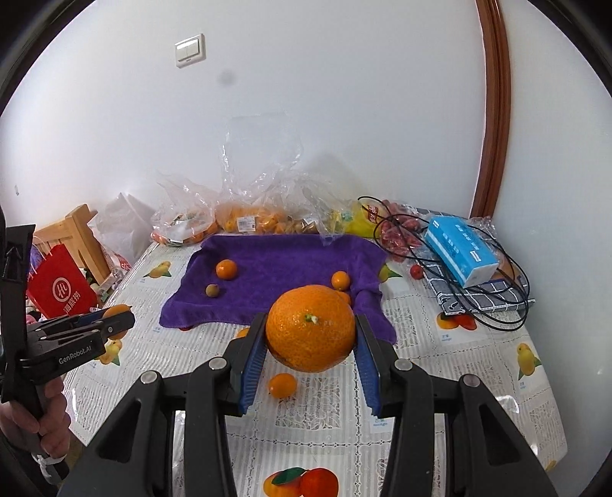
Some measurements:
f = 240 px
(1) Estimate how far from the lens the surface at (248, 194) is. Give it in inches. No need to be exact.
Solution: Around 15 inches.
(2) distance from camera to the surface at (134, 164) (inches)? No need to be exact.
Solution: 22 inches from the camera.
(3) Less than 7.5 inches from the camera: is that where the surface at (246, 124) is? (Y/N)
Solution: N
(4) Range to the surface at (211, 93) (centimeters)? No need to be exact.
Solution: It's 46 centimeters away.
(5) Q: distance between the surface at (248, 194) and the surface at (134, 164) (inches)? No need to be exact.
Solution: Just about 21 inches.
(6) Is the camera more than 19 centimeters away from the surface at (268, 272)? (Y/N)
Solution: Y
